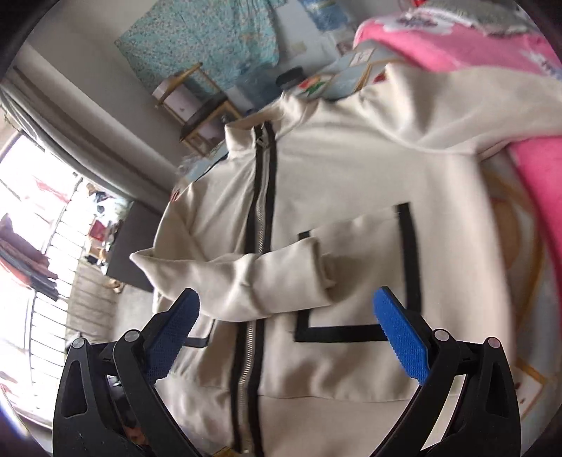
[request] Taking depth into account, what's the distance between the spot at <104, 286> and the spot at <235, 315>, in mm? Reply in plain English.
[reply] The distance is about 2400mm.
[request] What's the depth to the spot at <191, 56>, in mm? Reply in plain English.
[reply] Looks like 1222mm.
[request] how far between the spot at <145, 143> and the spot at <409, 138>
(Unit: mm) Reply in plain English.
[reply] About 1707mm, straight-line.
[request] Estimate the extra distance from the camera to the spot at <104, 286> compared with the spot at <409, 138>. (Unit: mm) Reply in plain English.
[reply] About 1426mm further away.
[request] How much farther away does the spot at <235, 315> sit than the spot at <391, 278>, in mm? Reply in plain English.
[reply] Something like 40mm.
